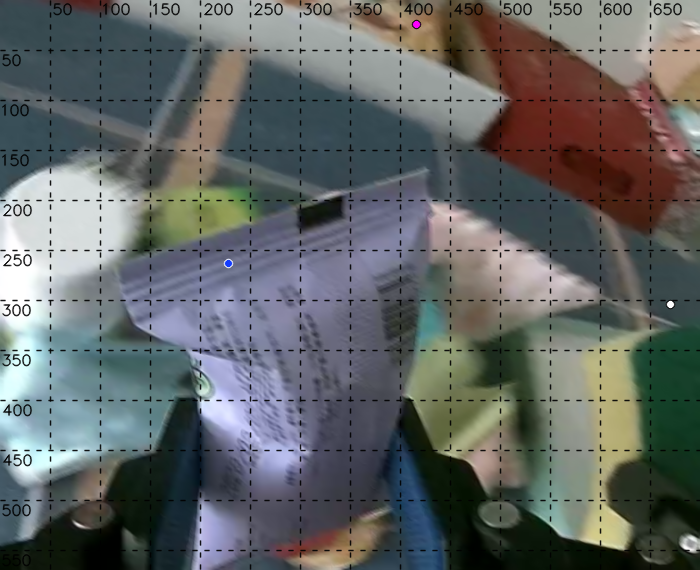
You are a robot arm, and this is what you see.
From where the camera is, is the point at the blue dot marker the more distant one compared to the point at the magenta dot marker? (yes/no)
no
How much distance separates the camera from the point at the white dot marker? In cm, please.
54.4
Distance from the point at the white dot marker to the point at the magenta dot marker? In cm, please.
43.1
